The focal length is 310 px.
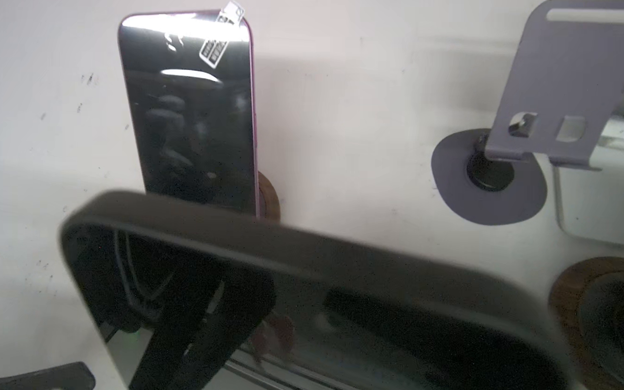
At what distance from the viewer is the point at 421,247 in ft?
0.829

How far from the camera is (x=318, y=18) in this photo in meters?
0.361

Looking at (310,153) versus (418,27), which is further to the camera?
(418,27)

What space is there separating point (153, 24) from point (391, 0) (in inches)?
11.51

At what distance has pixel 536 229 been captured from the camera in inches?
10.31

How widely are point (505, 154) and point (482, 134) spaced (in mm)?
79

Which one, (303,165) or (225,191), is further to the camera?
(303,165)

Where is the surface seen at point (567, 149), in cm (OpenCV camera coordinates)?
(15.5, -2.4, 22.0)

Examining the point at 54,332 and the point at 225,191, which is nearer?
the point at 225,191

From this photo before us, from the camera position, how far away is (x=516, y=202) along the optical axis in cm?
27.0

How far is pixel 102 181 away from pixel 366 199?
0.785 feet

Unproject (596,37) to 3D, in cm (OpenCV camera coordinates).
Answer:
(15.2, -7.8, 20.1)

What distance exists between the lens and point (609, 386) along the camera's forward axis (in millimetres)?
212

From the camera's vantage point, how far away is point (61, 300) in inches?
8.73

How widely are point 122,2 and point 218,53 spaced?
32.0 centimetres

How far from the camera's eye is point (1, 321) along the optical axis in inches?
8.36

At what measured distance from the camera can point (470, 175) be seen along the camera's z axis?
0.276m

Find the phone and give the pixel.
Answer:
(381, 324)
